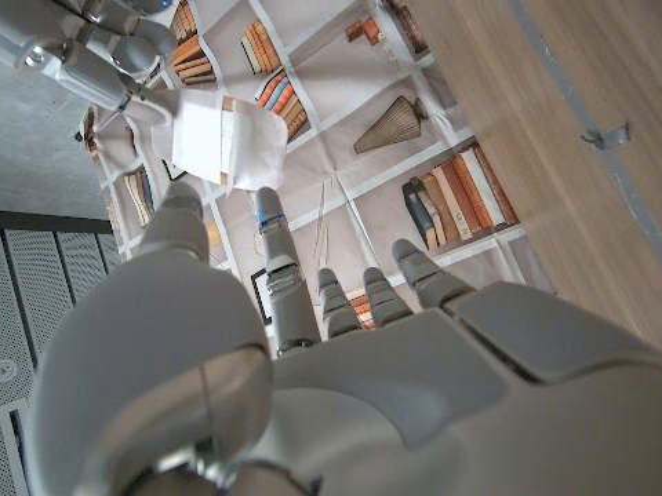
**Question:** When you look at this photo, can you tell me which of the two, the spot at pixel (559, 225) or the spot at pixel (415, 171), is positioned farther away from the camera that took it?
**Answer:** The spot at pixel (415, 171), by depth.

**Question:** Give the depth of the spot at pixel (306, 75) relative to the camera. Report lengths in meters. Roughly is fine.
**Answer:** About 0.66 m.

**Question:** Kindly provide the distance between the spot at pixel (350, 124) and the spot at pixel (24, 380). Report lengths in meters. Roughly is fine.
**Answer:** Looks like 1.39 m.

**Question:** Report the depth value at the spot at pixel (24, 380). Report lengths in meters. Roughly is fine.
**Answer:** Its depth is about 0.97 m.

